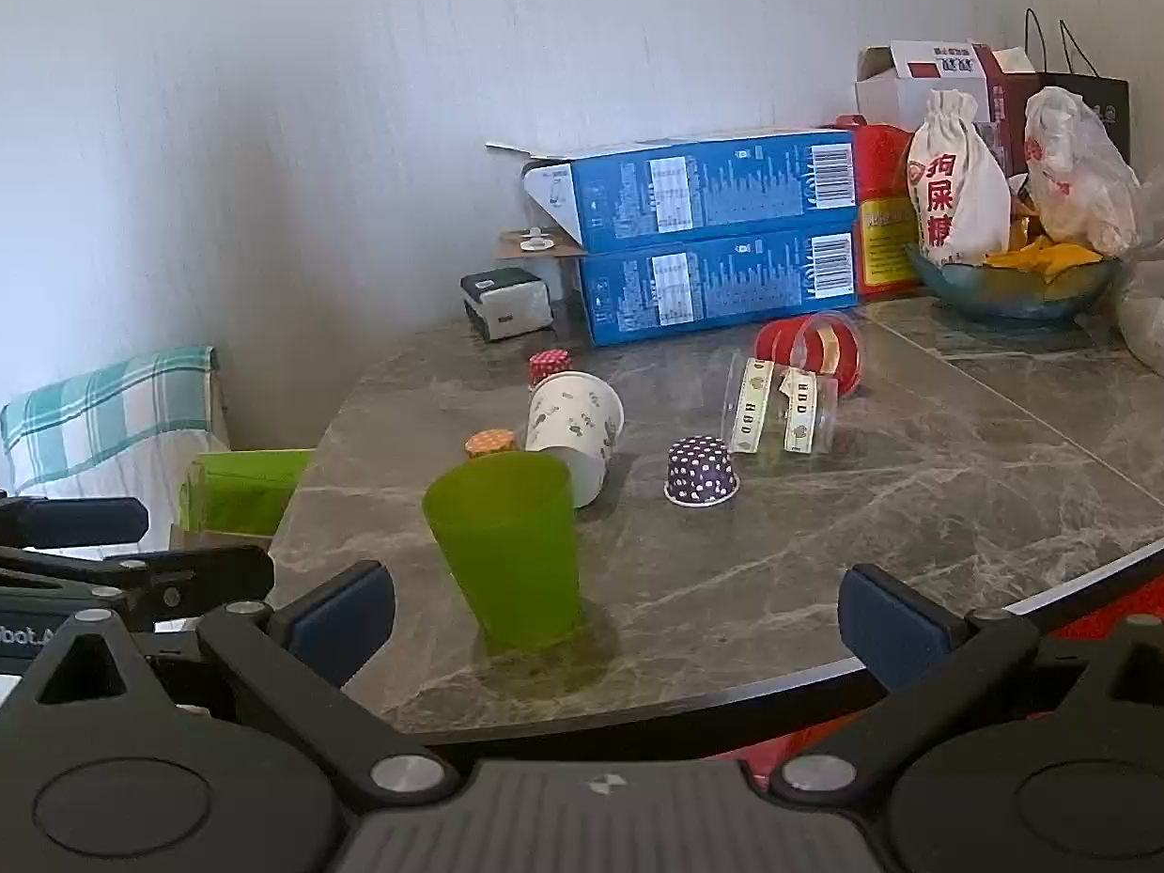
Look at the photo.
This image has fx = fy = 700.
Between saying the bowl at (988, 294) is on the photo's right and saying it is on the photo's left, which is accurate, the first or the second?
the first
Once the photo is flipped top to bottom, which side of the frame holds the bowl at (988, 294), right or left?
right
